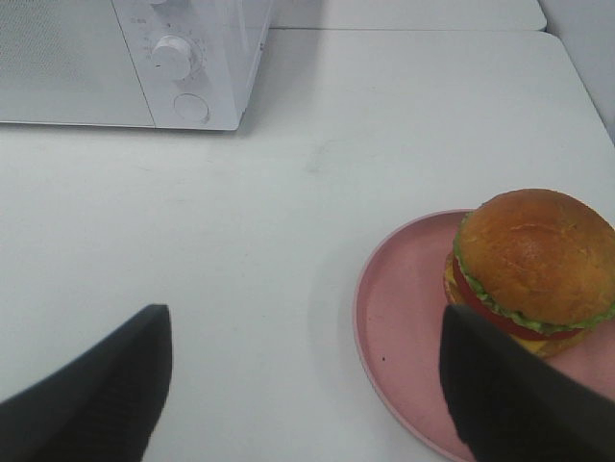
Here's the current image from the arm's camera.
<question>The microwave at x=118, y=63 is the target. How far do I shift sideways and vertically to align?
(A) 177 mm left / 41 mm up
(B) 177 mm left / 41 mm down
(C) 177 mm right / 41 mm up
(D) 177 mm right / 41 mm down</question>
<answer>(A) 177 mm left / 41 mm up</answer>
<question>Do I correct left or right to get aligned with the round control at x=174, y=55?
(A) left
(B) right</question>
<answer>(A) left</answer>
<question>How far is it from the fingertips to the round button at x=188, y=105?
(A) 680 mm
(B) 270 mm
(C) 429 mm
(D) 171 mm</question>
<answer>(C) 429 mm</answer>
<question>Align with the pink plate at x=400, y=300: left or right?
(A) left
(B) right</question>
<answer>(B) right</answer>
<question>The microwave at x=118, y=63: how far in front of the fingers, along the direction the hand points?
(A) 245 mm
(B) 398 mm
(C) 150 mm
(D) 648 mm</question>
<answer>(B) 398 mm</answer>
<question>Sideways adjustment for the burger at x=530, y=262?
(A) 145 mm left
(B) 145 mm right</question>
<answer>(B) 145 mm right</answer>
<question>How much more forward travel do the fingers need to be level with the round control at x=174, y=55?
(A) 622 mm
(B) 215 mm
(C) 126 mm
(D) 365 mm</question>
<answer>(D) 365 mm</answer>
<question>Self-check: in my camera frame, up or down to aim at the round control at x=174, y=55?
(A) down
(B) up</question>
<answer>(B) up</answer>
